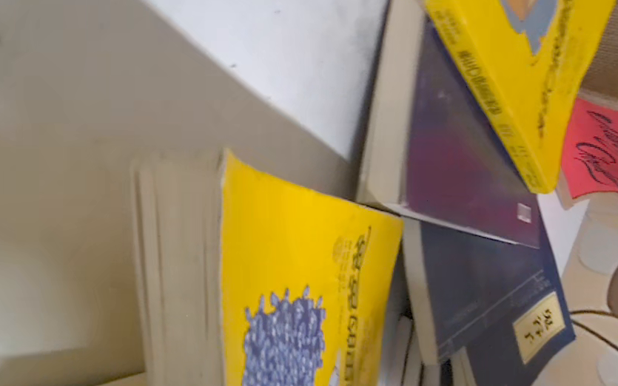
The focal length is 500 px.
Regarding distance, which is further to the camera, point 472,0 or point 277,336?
point 472,0

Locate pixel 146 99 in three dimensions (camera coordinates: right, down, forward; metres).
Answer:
(-0.051, -0.028, 0.151)

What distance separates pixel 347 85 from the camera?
239 mm

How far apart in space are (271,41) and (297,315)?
10.0 cm

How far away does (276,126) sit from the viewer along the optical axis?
0.668ft

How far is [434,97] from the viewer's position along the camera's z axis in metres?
0.251

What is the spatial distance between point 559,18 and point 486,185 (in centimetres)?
11.1

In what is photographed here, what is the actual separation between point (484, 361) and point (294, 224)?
261 millimetres

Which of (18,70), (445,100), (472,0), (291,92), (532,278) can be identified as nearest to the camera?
(18,70)

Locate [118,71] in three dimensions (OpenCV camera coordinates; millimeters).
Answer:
(-57, -34, 141)

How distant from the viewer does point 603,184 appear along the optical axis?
58.8 cm

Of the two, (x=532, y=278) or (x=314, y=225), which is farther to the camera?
(x=532, y=278)

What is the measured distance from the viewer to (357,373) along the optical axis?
0.225 m

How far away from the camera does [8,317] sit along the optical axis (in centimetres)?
12.5

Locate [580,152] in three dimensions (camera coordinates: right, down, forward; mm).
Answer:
(243, -32, 531)

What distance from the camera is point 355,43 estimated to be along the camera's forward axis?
9.32 inches

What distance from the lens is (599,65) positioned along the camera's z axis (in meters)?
0.439

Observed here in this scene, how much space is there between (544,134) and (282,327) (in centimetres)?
27.2

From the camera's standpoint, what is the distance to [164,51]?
15.3cm

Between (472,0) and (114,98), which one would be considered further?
(472,0)

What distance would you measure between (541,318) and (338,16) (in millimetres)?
326

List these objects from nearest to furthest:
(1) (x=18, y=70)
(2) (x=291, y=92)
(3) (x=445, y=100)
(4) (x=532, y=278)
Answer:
(1) (x=18, y=70) < (2) (x=291, y=92) < (3) (x=445, y=100) < (4) (x=532, y=278)

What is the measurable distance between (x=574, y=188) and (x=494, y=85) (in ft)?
1.279
